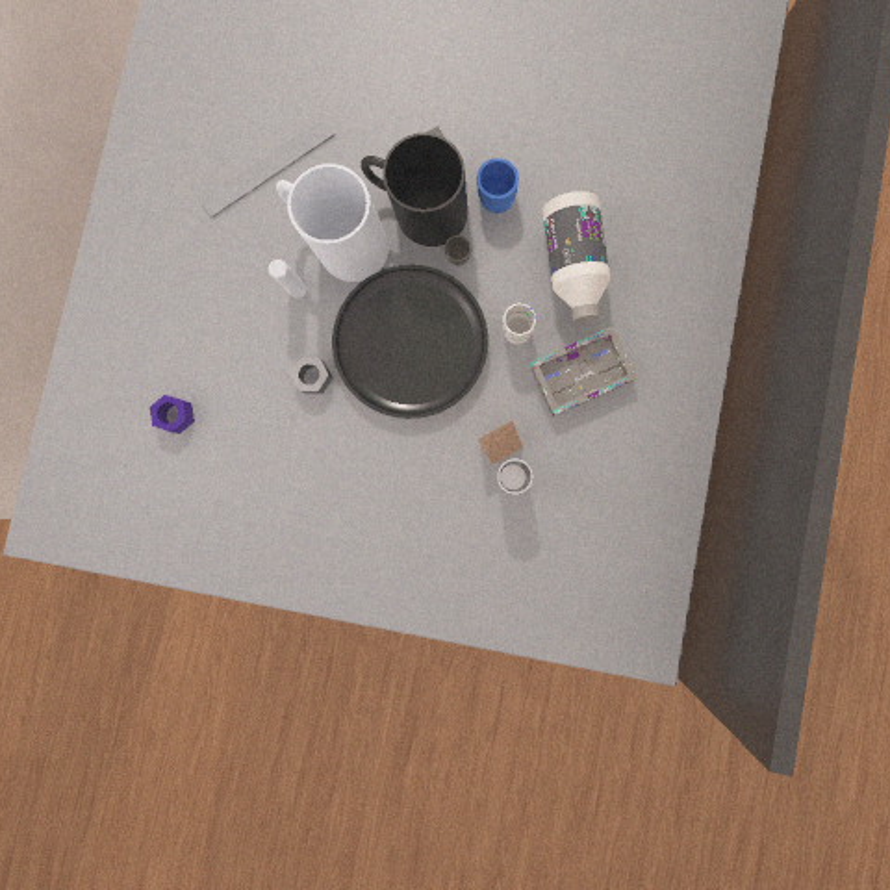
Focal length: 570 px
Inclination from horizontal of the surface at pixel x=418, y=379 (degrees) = 0°
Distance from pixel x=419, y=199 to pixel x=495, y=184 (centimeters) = 9 centimeters
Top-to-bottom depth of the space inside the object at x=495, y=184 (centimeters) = 4 centimeters
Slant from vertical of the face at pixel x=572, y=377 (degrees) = 90°
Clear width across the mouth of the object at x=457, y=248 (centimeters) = 3 centimeters
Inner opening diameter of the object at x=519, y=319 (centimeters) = 3 centimeters
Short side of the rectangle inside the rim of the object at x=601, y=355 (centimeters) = 5 centimeters
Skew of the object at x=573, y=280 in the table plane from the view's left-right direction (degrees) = 83°
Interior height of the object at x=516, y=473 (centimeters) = 6 centimeters
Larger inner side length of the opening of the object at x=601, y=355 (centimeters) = 9 centimeters
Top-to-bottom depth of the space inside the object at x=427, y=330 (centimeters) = 1 centimeter
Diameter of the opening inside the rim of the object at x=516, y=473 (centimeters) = 3 centimeters
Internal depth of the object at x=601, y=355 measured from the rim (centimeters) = 1 centimeter
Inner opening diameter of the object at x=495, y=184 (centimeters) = 4 centimeters
